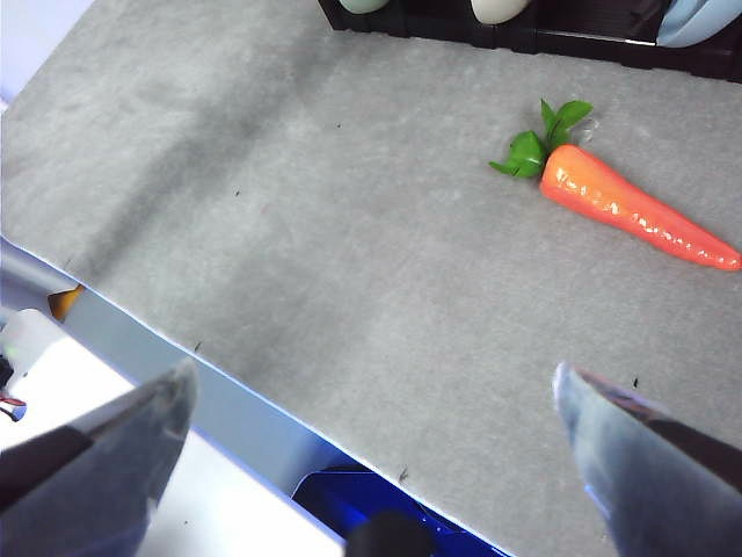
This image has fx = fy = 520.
### In image terms, is the carrot at (577, 180) left of the end effector?
a) No
b) Yes
a)

### How far must I push the gripper forward so the fingertips line up with the carrot at (577, 180)?
a) 405 mm
b) 153 mm
c) 658 mm
d) 249 mm
d)

